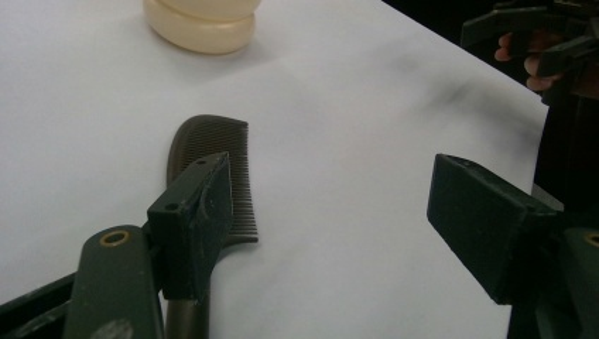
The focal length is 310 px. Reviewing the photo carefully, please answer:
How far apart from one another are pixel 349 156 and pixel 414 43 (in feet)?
0.994

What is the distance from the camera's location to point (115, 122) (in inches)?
8.08

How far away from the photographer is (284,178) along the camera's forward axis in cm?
22.1

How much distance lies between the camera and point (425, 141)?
0.308 m

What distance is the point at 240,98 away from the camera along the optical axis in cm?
26.2

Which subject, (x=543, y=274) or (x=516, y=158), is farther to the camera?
(x=516, y=158)

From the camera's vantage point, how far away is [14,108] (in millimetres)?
188

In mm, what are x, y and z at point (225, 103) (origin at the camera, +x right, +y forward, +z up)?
(-61, 251, 54)

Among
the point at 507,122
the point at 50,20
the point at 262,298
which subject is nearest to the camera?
the point at 262,298

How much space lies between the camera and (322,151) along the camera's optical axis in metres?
0.251

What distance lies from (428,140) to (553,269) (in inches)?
10.42

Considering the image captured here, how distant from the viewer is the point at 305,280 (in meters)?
0.178

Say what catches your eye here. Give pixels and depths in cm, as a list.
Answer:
- comb [204,137]: 21.5 cm
- cup [201,21]: 25.9 cm

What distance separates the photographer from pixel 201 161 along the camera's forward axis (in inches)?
3.75

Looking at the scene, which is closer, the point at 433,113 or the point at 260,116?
the point at 260,116

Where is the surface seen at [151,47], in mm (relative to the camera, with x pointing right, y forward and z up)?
(-129, 267, 107)

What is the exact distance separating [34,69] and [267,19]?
244mm

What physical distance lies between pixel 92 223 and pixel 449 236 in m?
0.168
